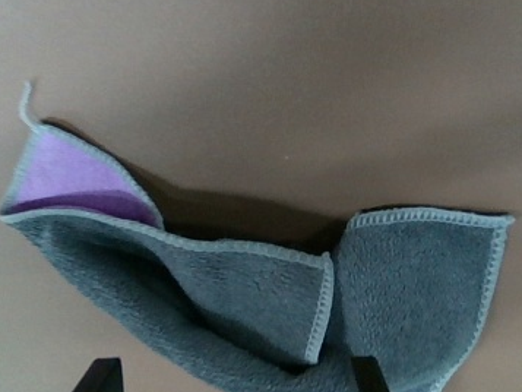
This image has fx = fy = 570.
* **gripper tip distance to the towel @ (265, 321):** 80 millimetres
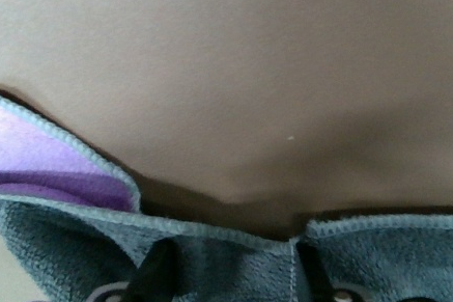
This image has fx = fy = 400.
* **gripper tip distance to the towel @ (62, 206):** 70 millimetres
